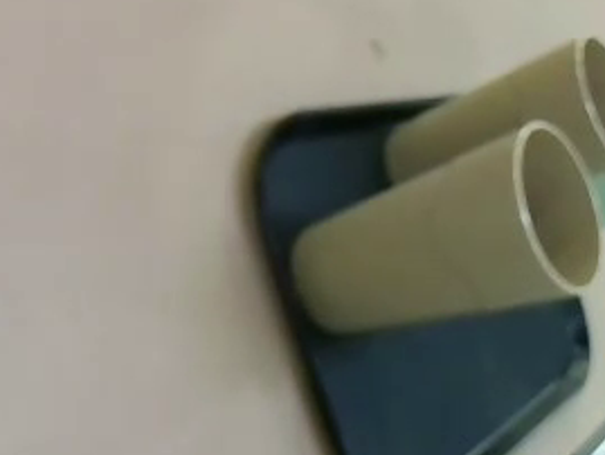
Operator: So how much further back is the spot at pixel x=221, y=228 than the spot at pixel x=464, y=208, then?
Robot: approx. 6.9 centimetres
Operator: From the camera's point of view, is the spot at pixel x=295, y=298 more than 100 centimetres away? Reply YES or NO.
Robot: NO
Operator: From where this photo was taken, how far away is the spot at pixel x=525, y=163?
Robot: approx. 42.2 centimetres
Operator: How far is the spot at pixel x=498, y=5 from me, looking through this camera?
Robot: approx. 76.0 centimetres
